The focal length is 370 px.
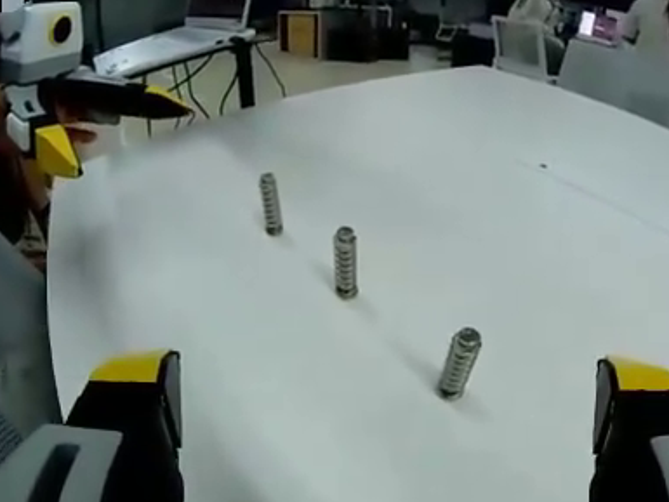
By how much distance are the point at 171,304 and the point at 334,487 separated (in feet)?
0.602

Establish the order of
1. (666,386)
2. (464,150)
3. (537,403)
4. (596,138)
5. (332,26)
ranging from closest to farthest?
1. (666,386)
2. (537,403)
3. (464,150)
4. (596,138)
5. (332,26)

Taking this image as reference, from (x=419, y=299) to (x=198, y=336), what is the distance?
6.54 inches

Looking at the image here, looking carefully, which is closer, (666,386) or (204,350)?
(666,386)

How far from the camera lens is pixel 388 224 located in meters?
0.349

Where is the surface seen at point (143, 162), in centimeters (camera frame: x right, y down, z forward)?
(-28.7, -12.0, 48.2)

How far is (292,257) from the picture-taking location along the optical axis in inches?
12.44

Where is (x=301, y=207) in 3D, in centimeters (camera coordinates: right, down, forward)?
(-3.4, -4.4, 37.7)

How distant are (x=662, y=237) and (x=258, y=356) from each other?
0.446 m

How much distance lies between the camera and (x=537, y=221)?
1.131ft

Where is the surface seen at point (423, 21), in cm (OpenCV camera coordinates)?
(127.0, -344.1, 464.1)

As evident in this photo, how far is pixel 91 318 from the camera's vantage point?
0.840ft

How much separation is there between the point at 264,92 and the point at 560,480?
3757mm

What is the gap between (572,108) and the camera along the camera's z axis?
2.271 feet

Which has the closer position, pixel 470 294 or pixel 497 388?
pixel 497 388

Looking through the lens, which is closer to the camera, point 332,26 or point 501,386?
point 501,386

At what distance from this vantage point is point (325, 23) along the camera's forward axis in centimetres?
419.0

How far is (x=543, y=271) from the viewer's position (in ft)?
0.939

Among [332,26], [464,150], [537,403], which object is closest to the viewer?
[537,403]

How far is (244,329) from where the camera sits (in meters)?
0.257

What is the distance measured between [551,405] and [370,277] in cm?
16.9

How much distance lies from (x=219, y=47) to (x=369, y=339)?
1.594ft

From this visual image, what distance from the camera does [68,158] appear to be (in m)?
0.174
